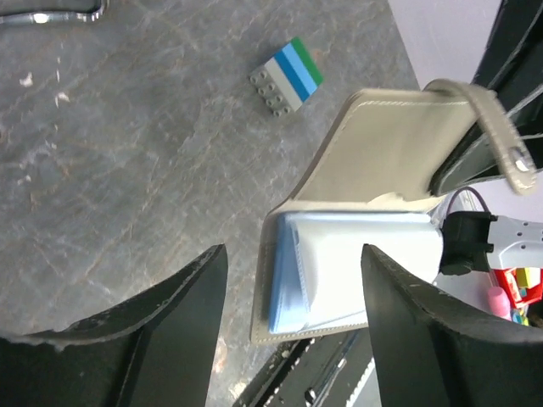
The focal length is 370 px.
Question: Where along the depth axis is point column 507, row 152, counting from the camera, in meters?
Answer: roughly 0.12 meters

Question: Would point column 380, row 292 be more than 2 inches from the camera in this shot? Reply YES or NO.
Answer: YES

